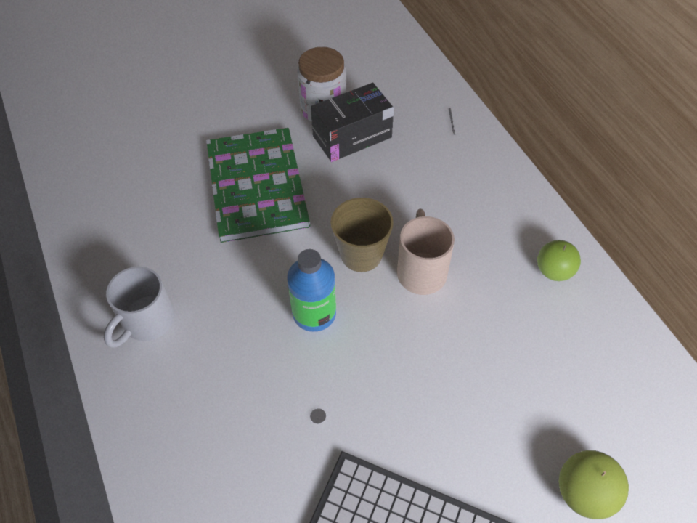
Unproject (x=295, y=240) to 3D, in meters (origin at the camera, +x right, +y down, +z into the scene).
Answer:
(-0.083, -0.032, 1.074)

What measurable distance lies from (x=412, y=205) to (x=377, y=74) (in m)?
0.32

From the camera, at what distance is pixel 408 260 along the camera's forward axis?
37.90 inches

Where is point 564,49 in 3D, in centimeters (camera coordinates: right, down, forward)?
(43.5, -42.6, 139.6)

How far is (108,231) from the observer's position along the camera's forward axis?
1087 millimetres

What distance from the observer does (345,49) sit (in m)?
1.32

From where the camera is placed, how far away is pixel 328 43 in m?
1.33

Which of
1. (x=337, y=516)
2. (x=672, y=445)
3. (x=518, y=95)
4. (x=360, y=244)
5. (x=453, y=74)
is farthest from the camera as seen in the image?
(x=518, y=95)

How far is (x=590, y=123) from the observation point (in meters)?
1.40

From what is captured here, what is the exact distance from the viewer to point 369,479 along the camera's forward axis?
854 mm

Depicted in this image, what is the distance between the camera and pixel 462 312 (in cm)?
100.1

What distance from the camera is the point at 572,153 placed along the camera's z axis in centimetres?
149.8

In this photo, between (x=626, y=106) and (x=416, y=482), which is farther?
(x=626, y=106)

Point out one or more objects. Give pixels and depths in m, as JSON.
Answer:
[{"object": "cup", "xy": [361, 230], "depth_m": 1.059}, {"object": "box", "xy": [352, 121], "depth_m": 1.117}]

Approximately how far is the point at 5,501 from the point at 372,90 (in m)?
1.38

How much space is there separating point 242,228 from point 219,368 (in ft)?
0.75

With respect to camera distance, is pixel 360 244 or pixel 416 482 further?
pixel 360 244

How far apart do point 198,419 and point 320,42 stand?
772 millimetres
